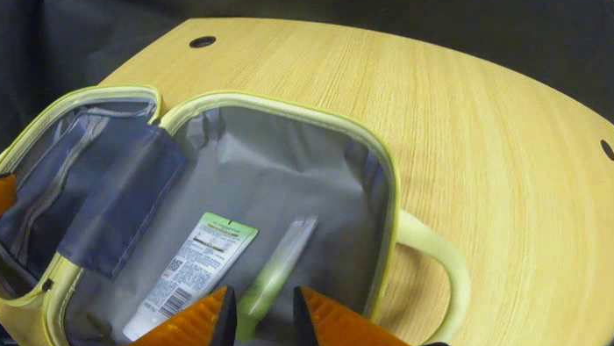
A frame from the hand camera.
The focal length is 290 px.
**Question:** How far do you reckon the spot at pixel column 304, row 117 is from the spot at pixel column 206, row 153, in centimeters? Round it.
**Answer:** 12 cm

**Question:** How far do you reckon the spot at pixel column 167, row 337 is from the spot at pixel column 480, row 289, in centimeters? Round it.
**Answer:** 28 cm

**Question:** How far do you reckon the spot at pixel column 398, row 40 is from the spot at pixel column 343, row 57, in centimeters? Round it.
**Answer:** 14 cm

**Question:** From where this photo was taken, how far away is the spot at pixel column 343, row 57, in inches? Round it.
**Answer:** 17 in

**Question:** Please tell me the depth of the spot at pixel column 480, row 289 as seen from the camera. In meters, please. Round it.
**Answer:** 0.23 m

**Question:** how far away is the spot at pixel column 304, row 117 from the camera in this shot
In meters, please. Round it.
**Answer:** 0.25 m

